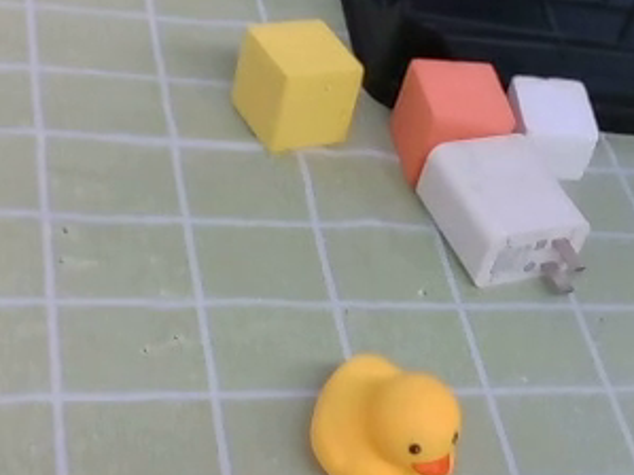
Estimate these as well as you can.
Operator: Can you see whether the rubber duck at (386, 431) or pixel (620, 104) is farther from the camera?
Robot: Pixel (620, 104), it's more distant.
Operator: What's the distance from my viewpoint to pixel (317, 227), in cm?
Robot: It's 47.8 centimeters away.
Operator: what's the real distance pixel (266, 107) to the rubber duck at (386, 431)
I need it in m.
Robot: Just about 0.166 meters.
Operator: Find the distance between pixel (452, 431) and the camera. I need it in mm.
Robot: 372 millimeters from the camera.
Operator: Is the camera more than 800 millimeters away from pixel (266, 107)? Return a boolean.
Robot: False
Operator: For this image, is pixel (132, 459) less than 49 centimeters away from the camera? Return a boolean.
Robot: True
